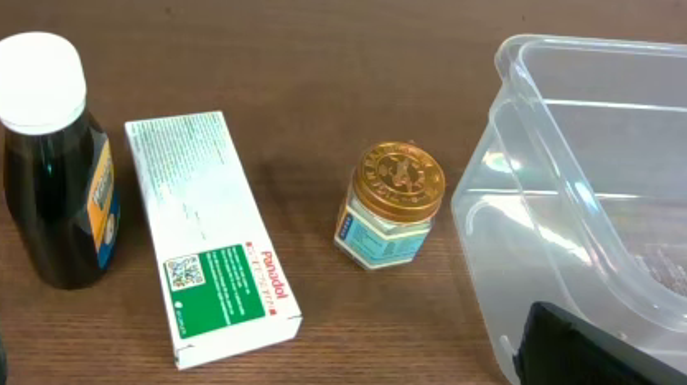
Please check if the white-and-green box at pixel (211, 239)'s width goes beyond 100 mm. No.
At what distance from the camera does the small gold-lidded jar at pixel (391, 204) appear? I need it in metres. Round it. 0.23
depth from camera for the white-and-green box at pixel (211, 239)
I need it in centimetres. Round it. 23
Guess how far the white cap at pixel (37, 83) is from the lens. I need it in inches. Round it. 7
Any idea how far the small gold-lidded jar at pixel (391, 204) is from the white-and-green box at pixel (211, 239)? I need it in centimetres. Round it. 8
